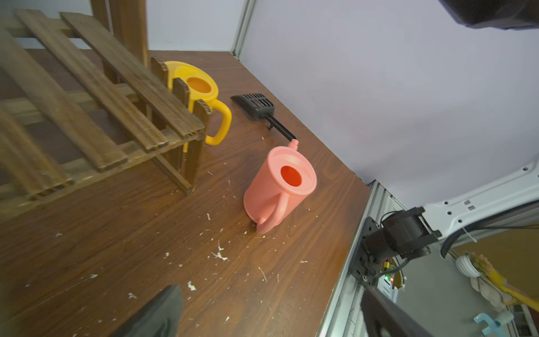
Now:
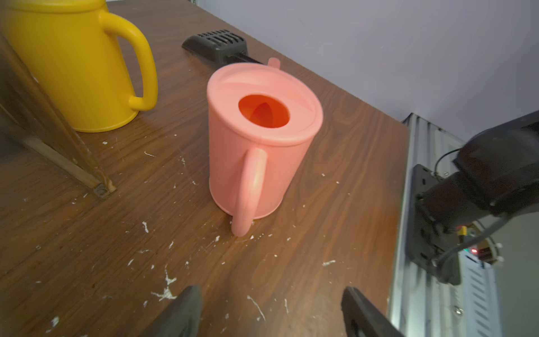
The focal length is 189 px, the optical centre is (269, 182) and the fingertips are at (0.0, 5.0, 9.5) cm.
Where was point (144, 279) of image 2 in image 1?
[208, 244]
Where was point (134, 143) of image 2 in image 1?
[202, 163]
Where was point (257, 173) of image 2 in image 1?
[283, 205]
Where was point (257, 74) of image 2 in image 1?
[291, 156]
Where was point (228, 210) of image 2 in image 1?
[253, 218]
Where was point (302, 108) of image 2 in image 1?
[308, 178]
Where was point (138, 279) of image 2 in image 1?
[205, 244]
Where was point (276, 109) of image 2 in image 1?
[295, 175]
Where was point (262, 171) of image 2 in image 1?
[286, 205]
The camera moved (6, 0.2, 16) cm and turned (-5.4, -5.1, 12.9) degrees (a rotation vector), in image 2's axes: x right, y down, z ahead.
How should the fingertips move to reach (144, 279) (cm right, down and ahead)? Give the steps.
In image 1: (208, 244)
Lens distortion: small
With the camera's turn undone = (208, 244) rotated by (5.4, 5.1, -12.9) degrees = (240, 233)
Shift in x = 240 - 144 = 96 px
Pixels from centre = 240 - 269 = -29 px
Depth = (focal length * move right - pixels from centre * move ahead) / shift = (189 * 6 - (-29) * 16) / 96 = (1134 - (-464)) / 96 = 1598 / 96 = 16.6 cm
Right of the camera: about -11.0 cm
Down from the camera: about 7.9 cm
From the fingertips = (right, down, depth) - fingertips = (-11.0, 7.9, 16.6) - (0.0, 5.0, 9.5) = (-11.0, 2.9, 7.1) cm
Would closing now pinch that exact spot? no
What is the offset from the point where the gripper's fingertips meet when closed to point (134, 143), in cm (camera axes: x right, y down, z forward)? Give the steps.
In image 1: (202, 163)
Lens distortion: small
With the camera's turn undone = (202, 163) rotated by (5.4, 5.1, -12.9) degrees = (215, 159)
Shift in x = 215 - 134 = 81 px
Pixels from centre = 215 - 269 = -54 px
Depth = (focal length * move right - pixels from centre * move ahead) / shift = (189 * 6 - (-54) * 16) / 81 = (1134 - (-864)) / 81 = 1998 / 81 = 24.7 cm
Right of the camera: about -17.6 cm
Down from the camera: about -4.8 cm
From the fingertips = (right, down, depth) - fingertips = (-17.6, -4.8, 24.7) - (0.0, 5.0, 9.5) = (-17.6, -9.8, 15.2) cm
Would closing now pinch that exact spot? no
